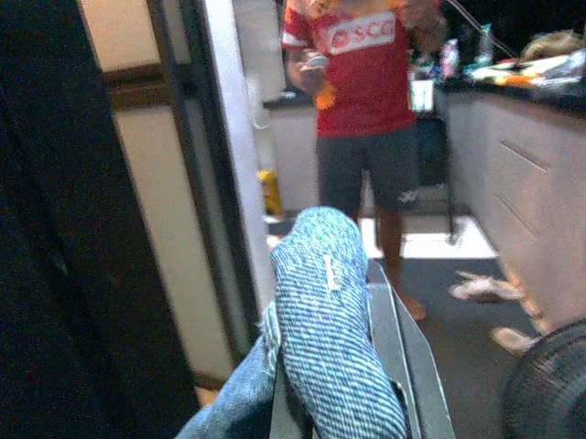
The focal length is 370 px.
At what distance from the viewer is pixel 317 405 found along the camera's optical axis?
6.2 cm

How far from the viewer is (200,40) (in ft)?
3.011

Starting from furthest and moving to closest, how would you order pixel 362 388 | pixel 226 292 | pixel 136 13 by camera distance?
pixel 226 292, pixel 136 13, pixel 362 388

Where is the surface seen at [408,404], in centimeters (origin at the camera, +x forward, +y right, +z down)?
(6.2, 1.9, 3.1)

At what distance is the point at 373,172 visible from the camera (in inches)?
48.13

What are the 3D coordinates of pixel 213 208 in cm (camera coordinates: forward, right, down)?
(97.6, -21.4, -2.6)

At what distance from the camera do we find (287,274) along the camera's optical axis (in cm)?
7.8

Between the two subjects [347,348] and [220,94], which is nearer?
[347,348]

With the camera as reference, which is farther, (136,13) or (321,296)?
(136,13)

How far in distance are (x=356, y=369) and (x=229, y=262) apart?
100.7 cm

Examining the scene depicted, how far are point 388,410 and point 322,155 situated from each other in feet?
3.938

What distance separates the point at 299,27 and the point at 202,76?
0.402 m

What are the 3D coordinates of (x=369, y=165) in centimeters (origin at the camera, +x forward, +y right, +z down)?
(122.1, 23.9, -17.3)

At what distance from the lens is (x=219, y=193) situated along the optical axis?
3.285ft

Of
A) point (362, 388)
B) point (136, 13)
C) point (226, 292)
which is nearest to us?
point (362, 388)

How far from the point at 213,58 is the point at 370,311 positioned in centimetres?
99.9

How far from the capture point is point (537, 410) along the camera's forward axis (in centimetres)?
52.1

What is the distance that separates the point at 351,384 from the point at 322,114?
1.196m

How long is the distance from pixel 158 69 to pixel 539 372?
2.968 ft

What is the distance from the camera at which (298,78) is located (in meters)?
1.130

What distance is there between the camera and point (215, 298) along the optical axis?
0.980 metres

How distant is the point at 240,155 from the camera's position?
3.494 ft

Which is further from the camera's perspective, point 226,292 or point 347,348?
point 226,292
